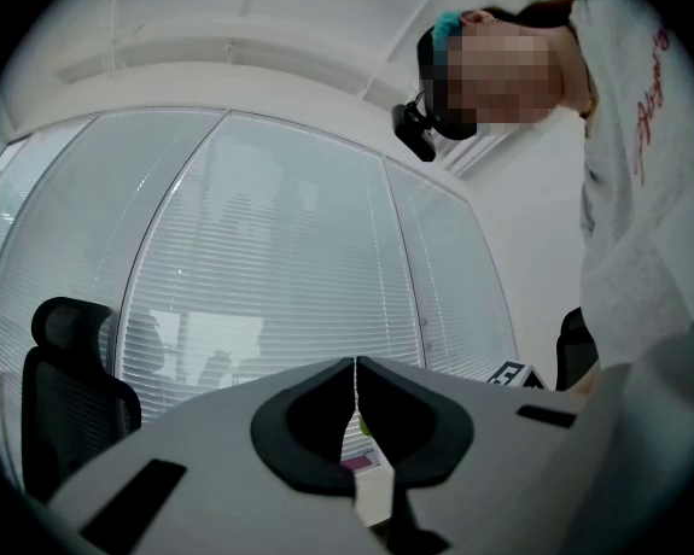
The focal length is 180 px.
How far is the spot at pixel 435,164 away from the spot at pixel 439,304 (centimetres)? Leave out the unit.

158.8

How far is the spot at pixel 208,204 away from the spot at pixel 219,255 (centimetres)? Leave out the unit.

22.9

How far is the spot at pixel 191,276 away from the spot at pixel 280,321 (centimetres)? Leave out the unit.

32.6

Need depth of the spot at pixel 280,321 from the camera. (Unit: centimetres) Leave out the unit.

56.5

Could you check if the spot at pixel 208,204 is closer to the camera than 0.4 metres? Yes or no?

No

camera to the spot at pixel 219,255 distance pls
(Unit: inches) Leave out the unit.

21.6

